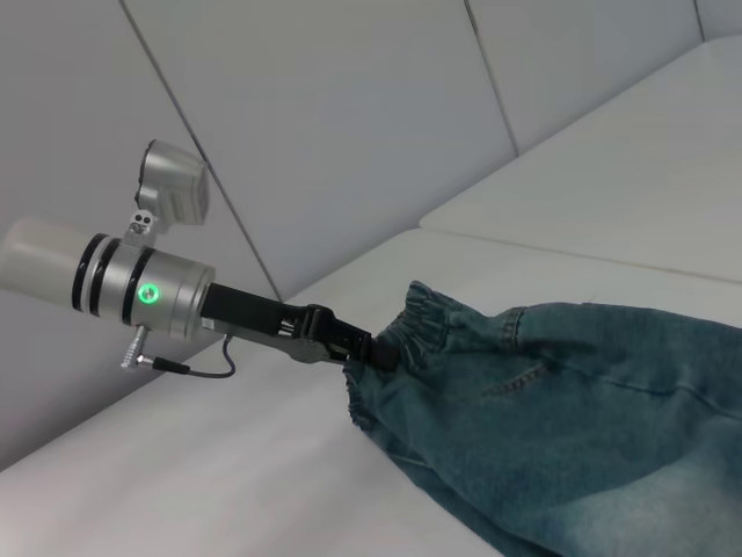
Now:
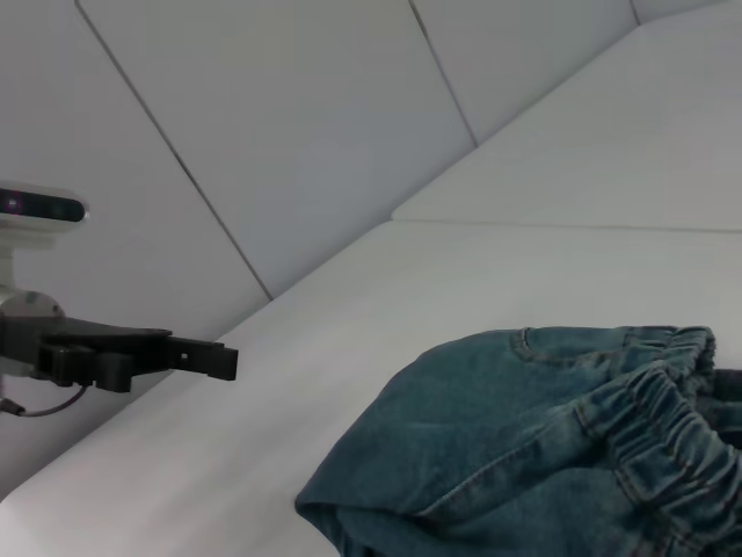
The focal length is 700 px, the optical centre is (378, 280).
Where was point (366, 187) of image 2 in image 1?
[395, 190]
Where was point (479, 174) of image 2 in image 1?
[518, 188]
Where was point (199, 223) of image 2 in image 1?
[212, 213]
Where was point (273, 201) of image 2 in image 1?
[293, 196]
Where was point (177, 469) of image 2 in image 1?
[158, 490]
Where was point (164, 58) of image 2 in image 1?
[189, 32]
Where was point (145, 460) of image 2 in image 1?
[126, 472]
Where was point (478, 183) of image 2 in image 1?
[517, 199]
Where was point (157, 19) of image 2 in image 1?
out of view
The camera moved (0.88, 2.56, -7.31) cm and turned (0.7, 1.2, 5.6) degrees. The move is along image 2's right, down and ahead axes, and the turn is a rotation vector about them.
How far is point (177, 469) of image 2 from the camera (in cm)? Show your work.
In image 1: (158, 490)
Lens distortion: small
Without the rotation = (158, 490) rotated by (-0.7, -1.2, -5.6) degrees = (163, 522)
Shift in y = 522 - 469 = 53 px
Pixels from centre = 522 - 280 = 242 px
Depth = (focal length * move down - pixels from centre * move ahead) / shift = (700 * 2.56 - 242 * (-7.31)) / 53 = (1792 - (-1769.02)) / 53 = 3561.02 / 53 = 67.2 cm
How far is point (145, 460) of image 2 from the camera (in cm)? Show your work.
In image 1: (126, 472)
Lens distortion: small
Without the rotation = (126, 472) rotated by (-0.7, -1.2, -5.6) degrees = (129, 507)
Shift in y = 507 - 460 = 47 px
Pixels from centre = 507 - 280 = 227 px
Depth = (focal length * move down - pixels from centre * move ahead) / shift = (700 * 2.56 - 227 * (-7.31)) / 47 = (1792 - (-1659.37)) / 47 = 3451.37 / 47 = 73.4 cm
